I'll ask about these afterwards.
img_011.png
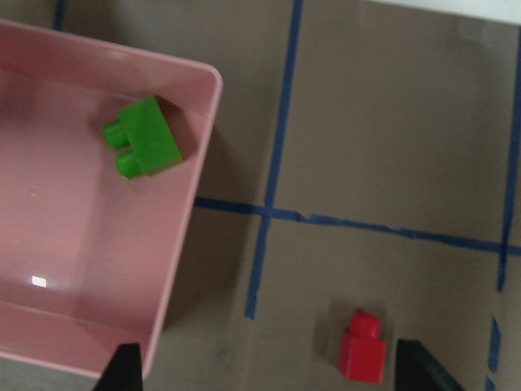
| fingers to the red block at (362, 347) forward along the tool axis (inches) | 8.1 |
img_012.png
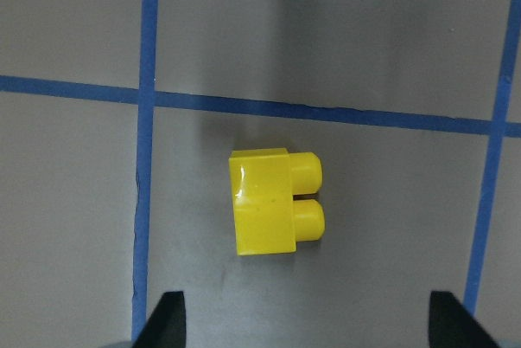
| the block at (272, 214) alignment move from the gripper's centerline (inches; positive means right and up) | -0.7, 0.4 |
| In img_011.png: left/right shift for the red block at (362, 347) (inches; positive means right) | 4.0 |
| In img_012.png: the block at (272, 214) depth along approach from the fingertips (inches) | 3.4 |
